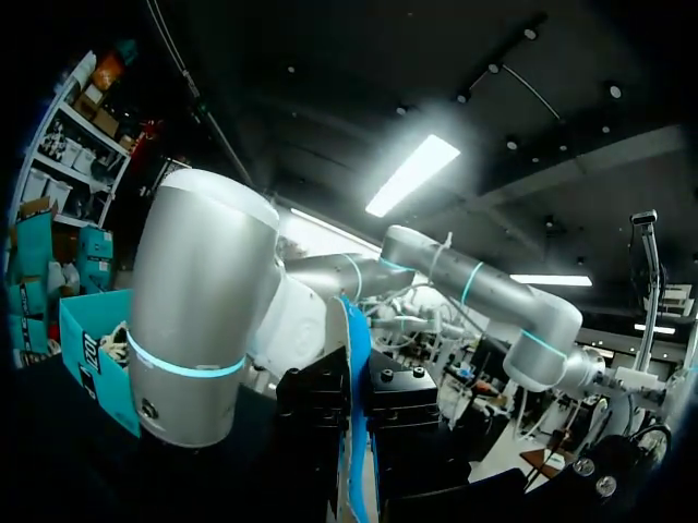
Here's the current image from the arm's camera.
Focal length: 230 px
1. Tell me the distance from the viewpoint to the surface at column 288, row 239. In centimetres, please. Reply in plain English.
439 cm or so.
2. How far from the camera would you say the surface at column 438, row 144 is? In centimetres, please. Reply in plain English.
Around 147 cm.
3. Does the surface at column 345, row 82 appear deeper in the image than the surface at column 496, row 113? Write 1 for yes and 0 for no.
1
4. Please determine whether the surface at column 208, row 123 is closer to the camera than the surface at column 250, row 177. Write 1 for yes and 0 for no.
1
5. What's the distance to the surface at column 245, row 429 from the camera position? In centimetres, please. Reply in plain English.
About 41 cm from the camera.
